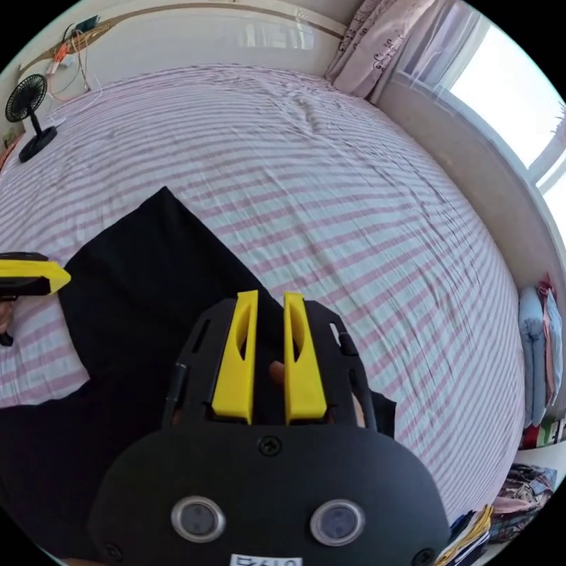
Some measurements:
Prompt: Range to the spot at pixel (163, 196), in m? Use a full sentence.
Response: The distance from the camera to the spot at pixel (163, 196) is 0.218m.

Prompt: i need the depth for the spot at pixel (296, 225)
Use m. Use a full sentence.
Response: The camera sees the spot at pixel (296, 225) at a depth of 0.260m.

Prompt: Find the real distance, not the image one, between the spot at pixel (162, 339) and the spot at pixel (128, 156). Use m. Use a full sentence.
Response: distance from the spot at pixel (162, 339) to the spot at pixel (128, 156) is roughly 0.330m

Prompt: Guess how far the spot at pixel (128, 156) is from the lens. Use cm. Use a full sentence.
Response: Looking through the camera, the spot at pixel (128, 156) is about 23.8cm away.

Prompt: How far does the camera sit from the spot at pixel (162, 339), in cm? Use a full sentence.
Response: Measured from the camera, the spot at pixel (162, 339) is 15.7cm away.

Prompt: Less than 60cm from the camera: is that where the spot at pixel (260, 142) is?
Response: Yes.

